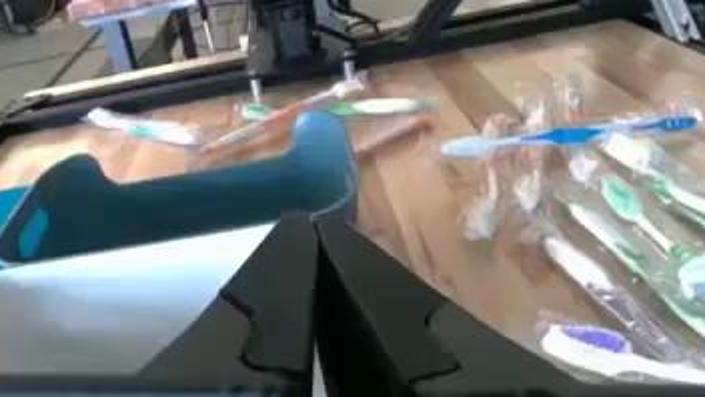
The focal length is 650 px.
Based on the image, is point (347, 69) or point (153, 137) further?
point (347, 69)

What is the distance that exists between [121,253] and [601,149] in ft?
1.097

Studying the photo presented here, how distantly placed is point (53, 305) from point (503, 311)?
0.235 m

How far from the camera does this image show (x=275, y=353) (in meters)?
0.063

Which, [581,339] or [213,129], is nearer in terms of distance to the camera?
[581,339]

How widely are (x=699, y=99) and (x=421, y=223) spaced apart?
0.272m

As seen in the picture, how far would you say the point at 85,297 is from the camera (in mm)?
317

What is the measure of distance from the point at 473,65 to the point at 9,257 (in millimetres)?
516

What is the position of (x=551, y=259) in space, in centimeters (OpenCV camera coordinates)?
(11.2, 3.4, 39.7)

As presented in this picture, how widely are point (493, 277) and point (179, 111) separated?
45.7cm

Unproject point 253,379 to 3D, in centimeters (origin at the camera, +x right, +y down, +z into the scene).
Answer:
(-0.9, 1.6, 5.8)

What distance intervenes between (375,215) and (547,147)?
0.140 metres

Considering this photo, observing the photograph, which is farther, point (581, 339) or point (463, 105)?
point (463, 105)

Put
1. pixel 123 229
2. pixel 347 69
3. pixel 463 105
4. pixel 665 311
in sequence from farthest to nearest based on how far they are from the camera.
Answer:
pixel 347 69 → pixel 463 105 → pixel 123 229 → pixel 665 311

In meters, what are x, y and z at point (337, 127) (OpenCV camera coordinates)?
(-0.011, -0.046, 0.414)

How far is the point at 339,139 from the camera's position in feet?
1.345

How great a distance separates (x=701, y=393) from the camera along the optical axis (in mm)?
41

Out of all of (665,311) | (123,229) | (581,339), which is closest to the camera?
(581,339)

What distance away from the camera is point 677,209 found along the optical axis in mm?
410

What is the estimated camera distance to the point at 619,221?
0.413m

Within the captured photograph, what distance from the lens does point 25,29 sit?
4.896m

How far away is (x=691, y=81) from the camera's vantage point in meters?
0.588

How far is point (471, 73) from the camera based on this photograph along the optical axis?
0.692m
